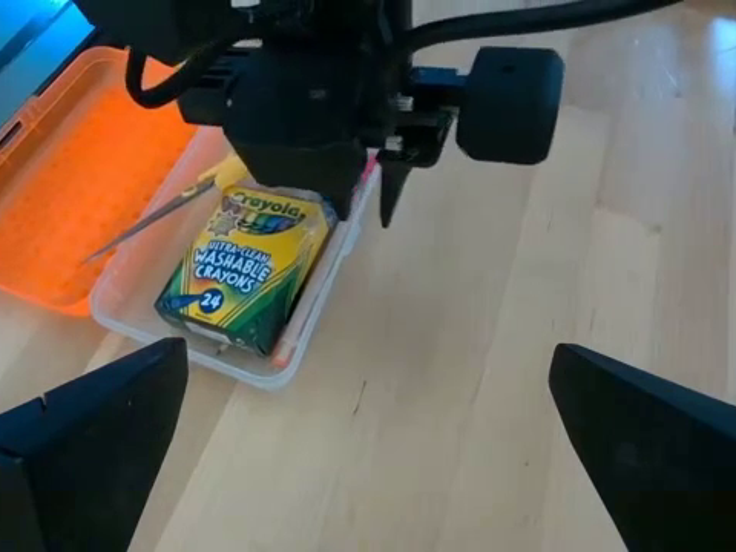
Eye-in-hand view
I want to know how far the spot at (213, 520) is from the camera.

approximately 266 mm

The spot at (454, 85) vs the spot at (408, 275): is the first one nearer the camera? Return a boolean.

true

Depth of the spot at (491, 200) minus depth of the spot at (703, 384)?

approximately 60 mm

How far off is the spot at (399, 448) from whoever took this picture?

approximately 292 mm

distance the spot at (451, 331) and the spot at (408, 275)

approximately 49 mm

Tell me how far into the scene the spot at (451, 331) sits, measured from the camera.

approximately 329 mm

